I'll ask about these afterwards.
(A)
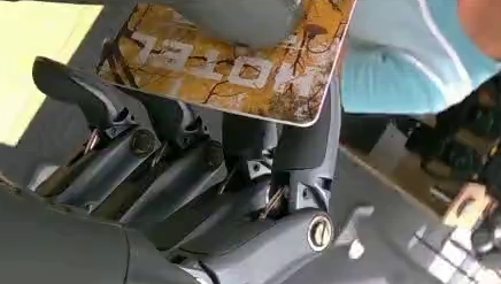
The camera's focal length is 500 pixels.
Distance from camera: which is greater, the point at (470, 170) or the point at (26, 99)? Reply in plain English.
Comparing the point at (470, 170) with the point at (26, 99), the object at greater depth is the point at (470, 170).
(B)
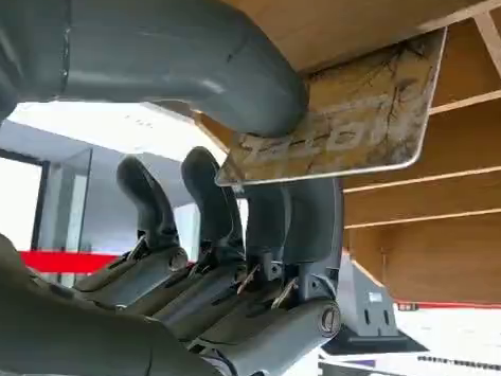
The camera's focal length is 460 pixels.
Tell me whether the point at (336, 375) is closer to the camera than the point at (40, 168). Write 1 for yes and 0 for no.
0
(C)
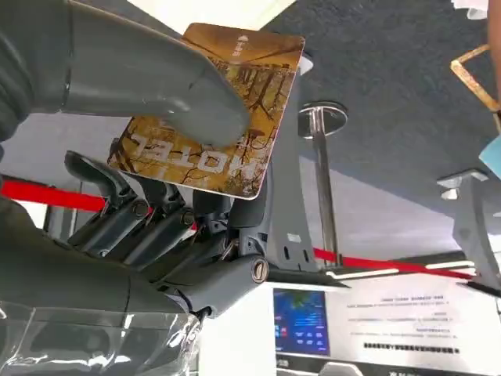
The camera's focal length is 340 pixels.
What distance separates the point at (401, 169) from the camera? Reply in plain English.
The camera depth at the point at (401, 169) is 2.79 m.
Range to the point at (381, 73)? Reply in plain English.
The camera depth at the point at (381, 73) is 1.70 m.
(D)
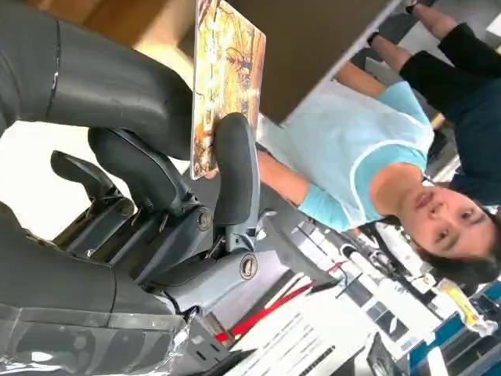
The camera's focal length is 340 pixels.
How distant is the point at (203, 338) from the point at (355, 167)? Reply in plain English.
The Euclidean distance from the point at (355, 167) to the point at (203, 338) measures 0.96 m.
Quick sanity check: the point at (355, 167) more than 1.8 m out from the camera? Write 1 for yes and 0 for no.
0
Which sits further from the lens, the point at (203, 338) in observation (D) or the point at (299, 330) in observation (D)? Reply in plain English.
Between the point at (299, 330) in observation (D) and the point at (203, 338) in observation (D), the greater distance from the camera belongs to the point at (299, 330) in observation (D).
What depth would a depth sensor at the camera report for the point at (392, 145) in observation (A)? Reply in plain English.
Along the camera's viewing axis, the point at (392, 145) in observation (A) is 2.88 m out.
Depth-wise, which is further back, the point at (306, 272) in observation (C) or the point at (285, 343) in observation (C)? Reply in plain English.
Looking at the point at (306, 272) in observation (C) and the point at (285, 343) in observation (C), the one further back is the point at (285, 343) in observation (C).
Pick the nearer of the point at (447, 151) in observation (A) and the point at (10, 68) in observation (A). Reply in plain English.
Comparing the point at (447, 151) in observation (A) and the point at (10, 68) in observation (A), the smaller distance from the camera belongs to the point at (10, 68) in observation (A).
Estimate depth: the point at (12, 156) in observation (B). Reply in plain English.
Relative to the camera, the point at (12, 156) in observation (B) sits at a depth of 3.20 m.
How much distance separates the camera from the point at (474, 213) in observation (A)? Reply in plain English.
The range from the camera to the point at (474, 213) in observation (A) is 2.35 m.
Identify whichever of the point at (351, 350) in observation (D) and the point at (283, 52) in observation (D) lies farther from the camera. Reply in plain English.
Given the point at (351, 350) in observation (D) and the point at (283, 52) in observation (D), the farther one from the lens is the point at (351, 350) in observation (D).
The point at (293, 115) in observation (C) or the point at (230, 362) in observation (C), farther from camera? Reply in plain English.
Of the point at (293, 115) in observation (C) and the point at (230, 362) in observation (C), the one sitting further away is the point at (230, 362) in observation (C).
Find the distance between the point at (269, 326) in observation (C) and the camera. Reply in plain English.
The photo places the point at (269, 326) in observation (C) at a depth of 3.52 m.
